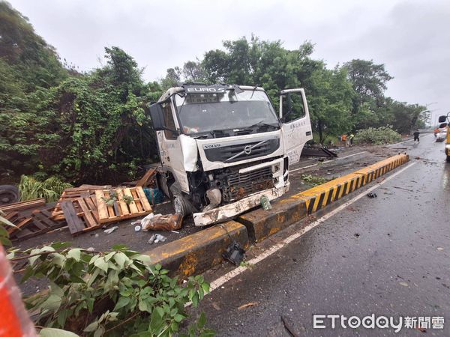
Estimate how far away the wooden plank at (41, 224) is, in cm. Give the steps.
Endpoints: (32, 216), (48, 229)
True span ≈ 42.4 cm
Span in the image = √((48 − 32)² + (229 − 216)²) = 21 px
Focal length ≈ 190 px
Distance from the camera = focal length × true span ÷ span in the image = 190 × 42.4 ÷ 21 = 383.6 cm
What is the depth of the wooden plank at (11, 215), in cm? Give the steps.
Endpoints: (4, 216), (18, 216)
True span ≈ 28.3 cm
Span in the image = 18 − 4 = 14 px
Distance from the camera = focal length × true span ÷ span in the image = 190 × 28.3 ÷ 14 = 384.1 cm
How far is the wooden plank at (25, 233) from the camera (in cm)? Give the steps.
Endpoints: (14, 236), (33, 232)
True span ≈ 38.8 cm
Span in the image = √((33 − 14)² + (236 − 232)²) = 19 px
Distance from the camera = focal length × true span ÷ span in the image = 190 × 38.8 ÷ 19 = 388.0 cm
